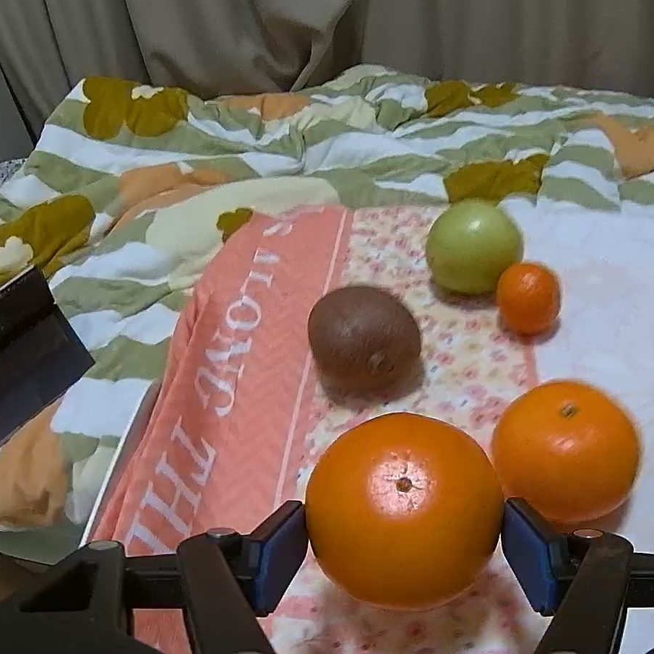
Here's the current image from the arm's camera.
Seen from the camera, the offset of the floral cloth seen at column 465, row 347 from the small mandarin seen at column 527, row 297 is 3 centimeters left, 2 centimeters down and 1 centimeter forward.
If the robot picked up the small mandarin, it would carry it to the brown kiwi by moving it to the left in the frame.
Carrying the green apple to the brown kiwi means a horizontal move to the left in the frame.
